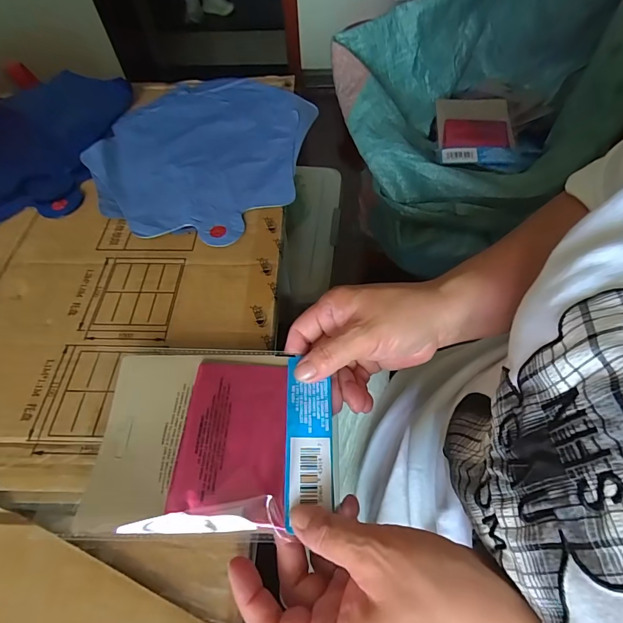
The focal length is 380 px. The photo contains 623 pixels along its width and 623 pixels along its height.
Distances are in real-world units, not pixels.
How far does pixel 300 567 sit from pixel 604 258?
220mm

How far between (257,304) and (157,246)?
0.388 ft

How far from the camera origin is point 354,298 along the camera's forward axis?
0.876 feet

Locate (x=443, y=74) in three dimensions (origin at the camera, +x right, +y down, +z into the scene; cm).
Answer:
(23.7, -42.5, 69.0)

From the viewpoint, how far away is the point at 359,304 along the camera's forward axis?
0.262 meters

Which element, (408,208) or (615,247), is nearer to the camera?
(615,247)

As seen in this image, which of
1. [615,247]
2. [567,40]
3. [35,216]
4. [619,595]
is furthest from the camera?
[567,40]

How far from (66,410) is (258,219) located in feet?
0.739

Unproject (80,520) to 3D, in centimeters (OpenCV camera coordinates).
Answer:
(-13.3, 12.1, 22.2)

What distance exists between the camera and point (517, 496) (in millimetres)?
174

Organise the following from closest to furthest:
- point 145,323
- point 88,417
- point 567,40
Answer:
point 88,417 < point 145,323 < point 567,40

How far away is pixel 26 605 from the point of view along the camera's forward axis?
21.3cm

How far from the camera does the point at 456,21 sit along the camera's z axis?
655 mm

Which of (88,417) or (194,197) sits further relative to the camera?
(194,197)

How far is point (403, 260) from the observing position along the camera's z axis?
62.4 cm

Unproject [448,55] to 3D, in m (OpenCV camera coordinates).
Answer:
(0.243, -0.454, 0.683)

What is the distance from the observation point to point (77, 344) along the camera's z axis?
0.995ft

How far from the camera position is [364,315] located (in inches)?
10.11

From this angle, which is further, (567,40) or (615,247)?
(567,40)

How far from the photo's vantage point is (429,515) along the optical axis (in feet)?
0.962

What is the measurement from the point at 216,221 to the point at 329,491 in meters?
0.260

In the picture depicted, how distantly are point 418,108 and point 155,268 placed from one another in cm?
58.8

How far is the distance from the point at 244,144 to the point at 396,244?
11.22 inches
